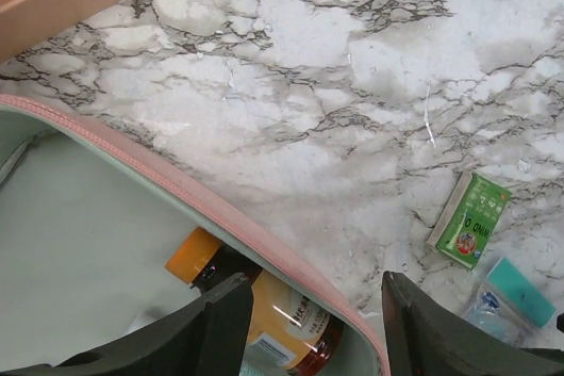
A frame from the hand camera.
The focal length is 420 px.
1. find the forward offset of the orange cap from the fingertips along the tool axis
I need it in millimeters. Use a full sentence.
The gripper's remaining advance to be level with the orange cap is 52 millimeters.
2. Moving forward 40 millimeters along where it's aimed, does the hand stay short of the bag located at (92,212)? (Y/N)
Y
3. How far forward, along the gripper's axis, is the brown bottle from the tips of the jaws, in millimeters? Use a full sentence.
The along-axis distance from the fingertips to the brown bottle works out to 19 millimeters.
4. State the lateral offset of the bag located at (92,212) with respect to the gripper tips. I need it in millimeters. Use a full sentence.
Compared with the fingertips, the bag located at (92,212) sits off to the side by 127 millimeters to the left.
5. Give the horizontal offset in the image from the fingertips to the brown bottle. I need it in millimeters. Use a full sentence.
With respect to the gripper tips, the lateral displacement of the brown bottle is 15 millimeters to the left.
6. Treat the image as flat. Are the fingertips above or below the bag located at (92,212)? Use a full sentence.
The fingertips appear below the bag located at (92,212) in the image.
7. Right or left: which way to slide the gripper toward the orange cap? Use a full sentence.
For alignment with the orange cap, the direction of travel is left.
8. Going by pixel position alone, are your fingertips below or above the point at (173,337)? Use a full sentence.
The fingertips appear above the point at (173,337) in the photo.
